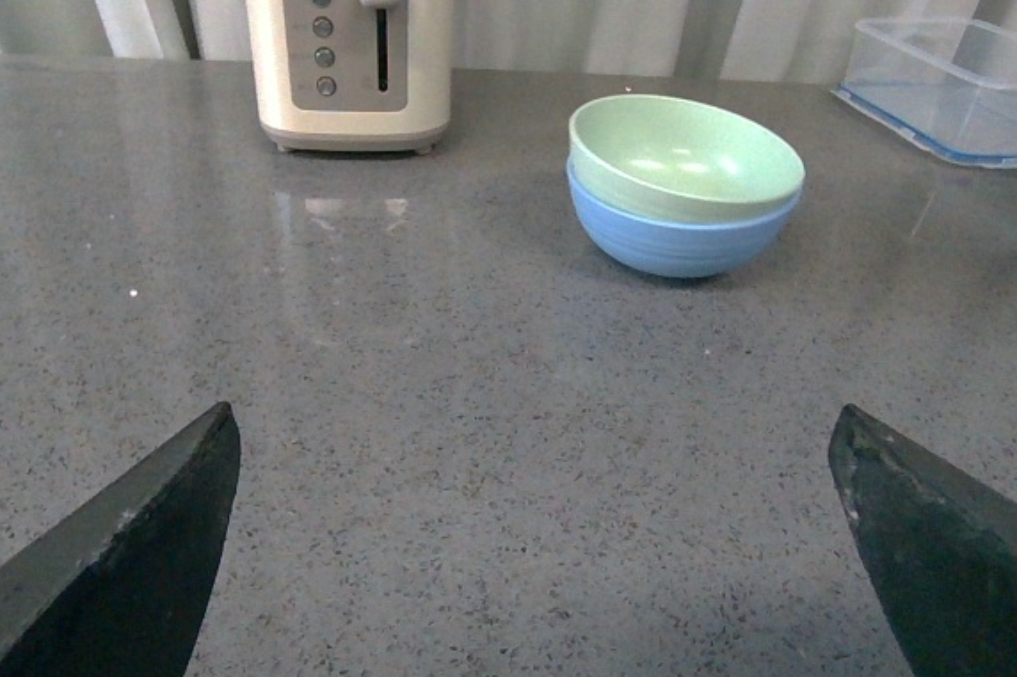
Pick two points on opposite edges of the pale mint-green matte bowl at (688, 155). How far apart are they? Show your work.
Physical size ≈ 13.6 cm
Opposite edges: (572, 148), (804, 172)
Size in the image = sqrt((804 - 572)^2 + (172 - 148)^2) = 233 px
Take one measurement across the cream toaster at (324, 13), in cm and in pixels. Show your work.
Physical size ≈ 14.4 cm
Opposite edges: (248, 13), (452, 13)
Size in the image = 452 - 248 = 204 px
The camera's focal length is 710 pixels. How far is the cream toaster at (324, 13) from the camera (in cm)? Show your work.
Depth = focal length * physical size / size in the image = 710 * 14.4 / 204 = 50.1 cm
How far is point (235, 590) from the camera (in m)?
0.247
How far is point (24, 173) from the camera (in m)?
0.520
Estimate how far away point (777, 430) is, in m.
0.327
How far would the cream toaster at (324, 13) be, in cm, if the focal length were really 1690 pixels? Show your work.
Depth = focal length * physical size / size in the image = 1690 * 14.4 / 204 = 119.3 cm
